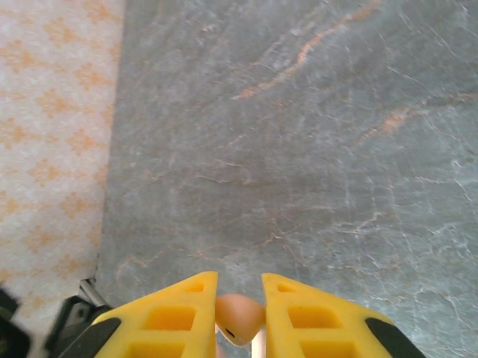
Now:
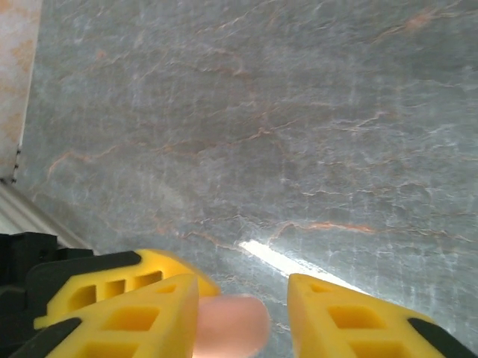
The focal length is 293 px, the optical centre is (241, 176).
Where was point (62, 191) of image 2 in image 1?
[126, 292]
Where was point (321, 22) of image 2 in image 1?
[308, 132]
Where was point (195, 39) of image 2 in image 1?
[211, 156]
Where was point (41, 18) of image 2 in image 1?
[110, 149]
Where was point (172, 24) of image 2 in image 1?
[194, 145]
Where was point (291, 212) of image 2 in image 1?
hidden
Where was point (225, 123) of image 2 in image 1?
[242, 229]
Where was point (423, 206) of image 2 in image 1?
[448, 318]
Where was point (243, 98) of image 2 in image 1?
[254, 205]
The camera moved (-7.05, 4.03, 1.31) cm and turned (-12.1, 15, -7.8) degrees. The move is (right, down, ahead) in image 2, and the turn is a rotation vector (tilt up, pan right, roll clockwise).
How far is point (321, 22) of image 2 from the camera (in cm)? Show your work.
In image 1: (308, 132)
Lens distortion: small
Corrected for the turn = (308, 132) rotated by (12.1, -15, 7.8) degrees = (241, 72)
Shift in x = 241 - 321 = -80 px
Pixels from centre = 241 - 241 = 0 px
Depth = (focal length · move right - pixels from centre · move ahead) / shift = (293 · (-7.05) - 0 · 1.31) / (-80) = (-2065.65 - 0) / (-80) = -2065.65 / (-80) = 25.8 cm
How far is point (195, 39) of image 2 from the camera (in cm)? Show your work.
In image 1: (211, 156)
Lens distortion: small
Corrected for the turn = (211, 156) rotated by (12.1, -15, 7.8) degrees = (134, 78)
Shift in x = 134 - 195 = -61 px
Pixels from centre = 134 - 241 = -107 px
Depth = (focal length · move right - pixels from centre · move ahead) / shift = (293 · (-7.05) - (-107) · 1.31) / (-61) = (-2065.65 - (-140.17)) / (-61) = -1925.48 / (-61) = 31.6 cm
